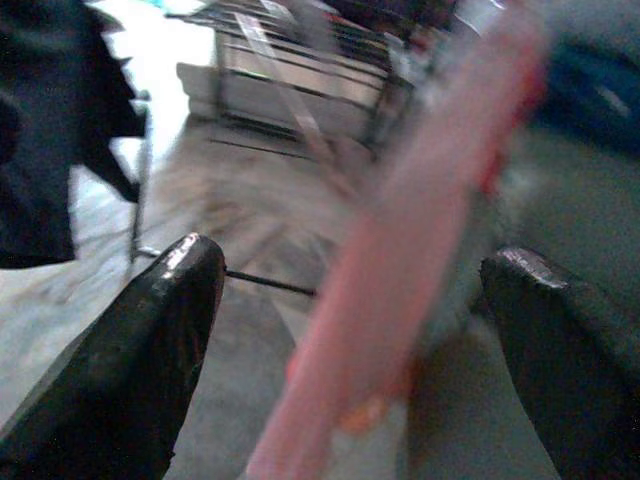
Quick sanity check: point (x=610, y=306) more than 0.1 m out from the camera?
no
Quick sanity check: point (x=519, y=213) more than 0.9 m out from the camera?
no
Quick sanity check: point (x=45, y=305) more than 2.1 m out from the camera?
no
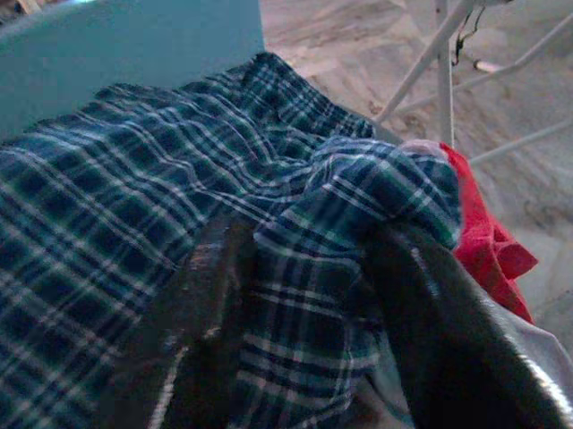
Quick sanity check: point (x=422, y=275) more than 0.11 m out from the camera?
no
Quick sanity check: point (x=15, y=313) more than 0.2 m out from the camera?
no
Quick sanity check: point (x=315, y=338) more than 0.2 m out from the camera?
no
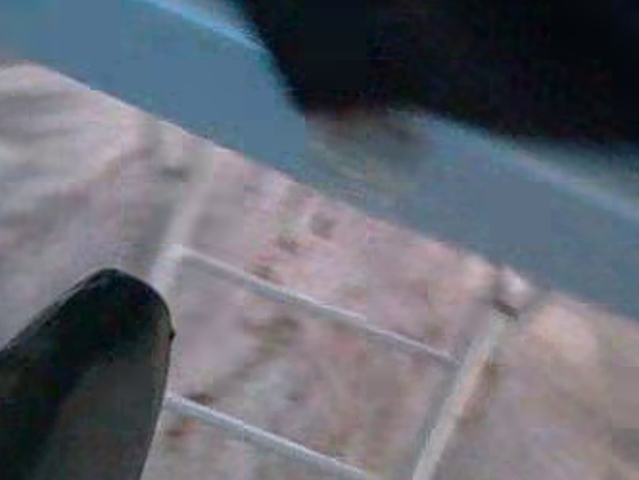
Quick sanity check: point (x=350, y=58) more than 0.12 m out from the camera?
yes
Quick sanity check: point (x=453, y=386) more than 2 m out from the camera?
no
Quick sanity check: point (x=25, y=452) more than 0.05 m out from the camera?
yes
